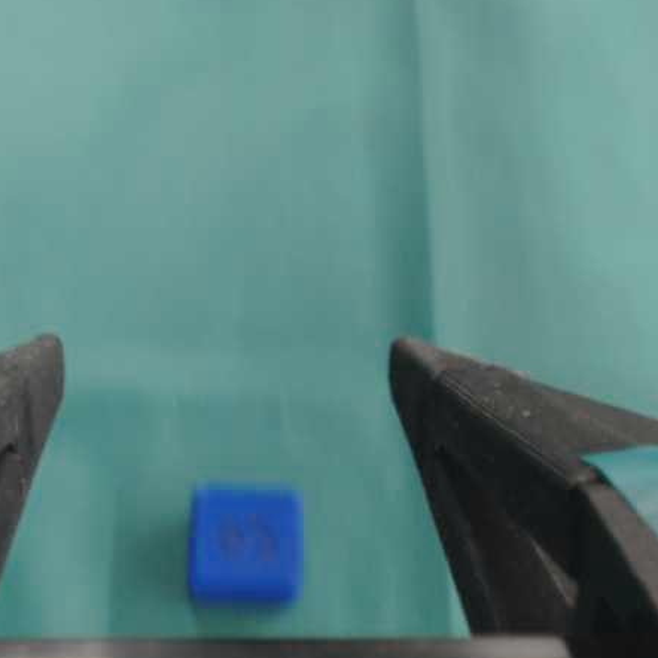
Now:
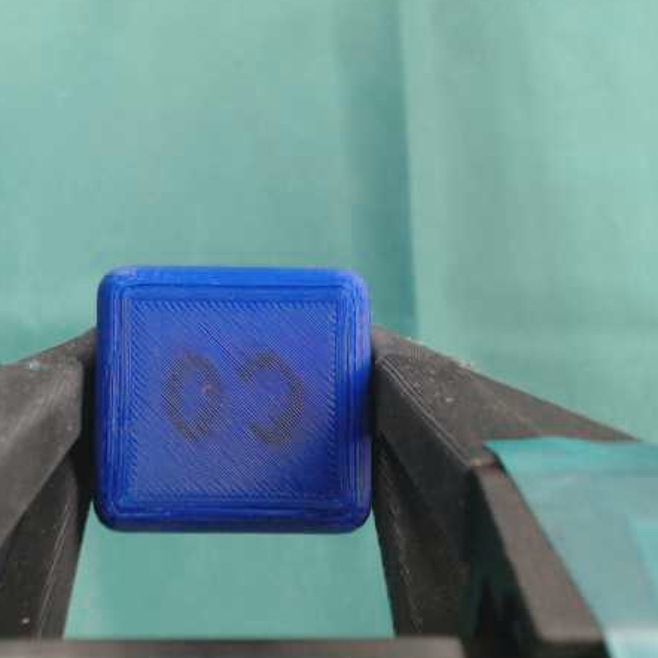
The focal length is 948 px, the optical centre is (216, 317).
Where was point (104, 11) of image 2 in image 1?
[137, 98]
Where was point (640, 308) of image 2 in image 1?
out of view
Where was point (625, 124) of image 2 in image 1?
[642, 216]
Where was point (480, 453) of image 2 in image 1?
on the gripper
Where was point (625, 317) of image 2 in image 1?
[650, 402]
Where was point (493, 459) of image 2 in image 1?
on the gripper
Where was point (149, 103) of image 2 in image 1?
[178, 184]
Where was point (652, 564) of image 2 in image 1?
moved
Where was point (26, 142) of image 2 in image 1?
[56, 216]
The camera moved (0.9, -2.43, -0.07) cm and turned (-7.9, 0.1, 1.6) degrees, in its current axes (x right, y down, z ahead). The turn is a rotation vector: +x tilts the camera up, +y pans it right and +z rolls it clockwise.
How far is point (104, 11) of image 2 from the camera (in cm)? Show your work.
In image 1: (137, 98)
Lens distortion: small
Corrected for the turn = (137, 98) rotated by (7.9, -0.1, -1.6) degrees = (124, -43)
Disparity in y = -43 - 11 = -54 px
Pixels from centre = -43 - 317 = -360 px
Depth = (focal length · move down - pixels from centre · move ahead) / disparity = (948 · (-2.43) - (-360) · (-0.07)) / (-54) = (-2303.64 - 25.2) / (-54) = -2328.84 / (-54) = 43.1 cm
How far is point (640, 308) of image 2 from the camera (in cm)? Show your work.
In image 1: out of view, so can't triangulate
Depth ≈ 39.6 cm
